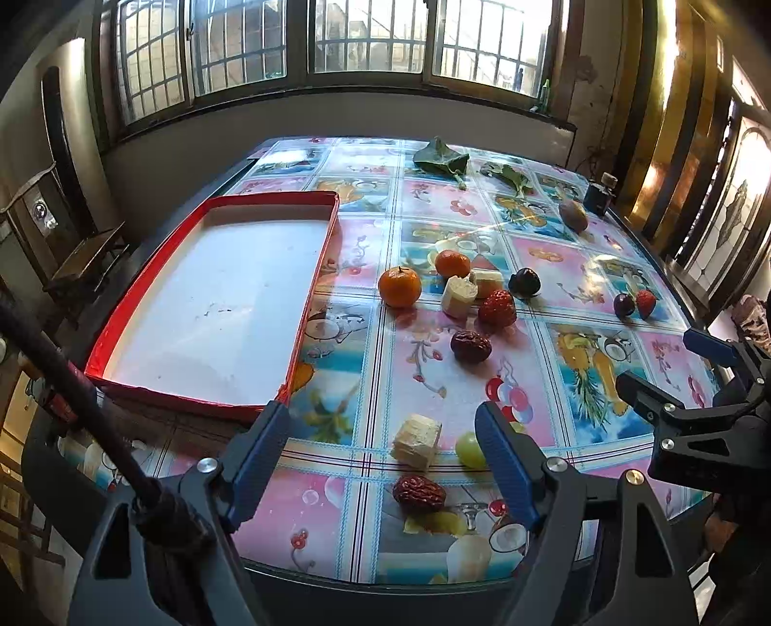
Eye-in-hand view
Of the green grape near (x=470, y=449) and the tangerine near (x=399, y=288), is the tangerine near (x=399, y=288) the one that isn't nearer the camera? yes
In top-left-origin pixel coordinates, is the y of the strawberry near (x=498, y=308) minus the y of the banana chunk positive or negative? negative
